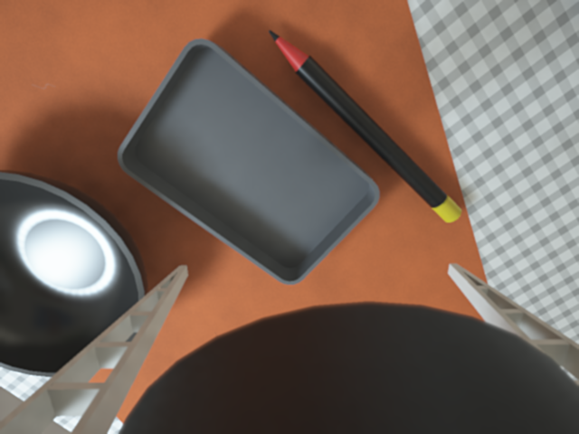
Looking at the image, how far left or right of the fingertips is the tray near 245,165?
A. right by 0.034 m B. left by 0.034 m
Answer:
B.
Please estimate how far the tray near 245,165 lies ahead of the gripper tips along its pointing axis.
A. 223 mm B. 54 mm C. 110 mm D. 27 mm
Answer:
B.
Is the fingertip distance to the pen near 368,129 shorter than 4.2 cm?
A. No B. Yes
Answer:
A.
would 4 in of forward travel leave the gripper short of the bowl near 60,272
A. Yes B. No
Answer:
B.
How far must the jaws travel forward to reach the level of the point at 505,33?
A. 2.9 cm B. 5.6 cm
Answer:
B.
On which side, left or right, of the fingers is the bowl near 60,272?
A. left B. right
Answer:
A.
